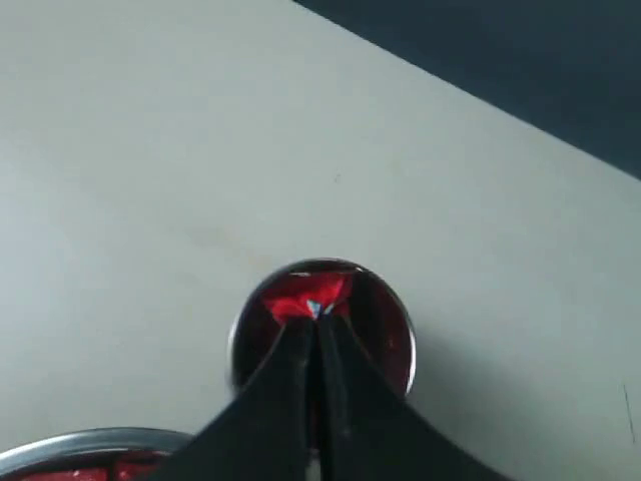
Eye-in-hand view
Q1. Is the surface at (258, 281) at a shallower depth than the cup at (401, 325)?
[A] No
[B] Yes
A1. A

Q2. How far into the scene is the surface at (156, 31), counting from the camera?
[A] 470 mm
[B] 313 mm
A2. B

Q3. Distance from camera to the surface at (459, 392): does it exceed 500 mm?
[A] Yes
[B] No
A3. B

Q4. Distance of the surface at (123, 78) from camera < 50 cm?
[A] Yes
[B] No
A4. A

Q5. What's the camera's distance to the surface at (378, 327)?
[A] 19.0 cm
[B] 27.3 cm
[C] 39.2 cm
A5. A

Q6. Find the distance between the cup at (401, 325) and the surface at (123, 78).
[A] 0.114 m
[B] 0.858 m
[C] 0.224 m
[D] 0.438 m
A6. C

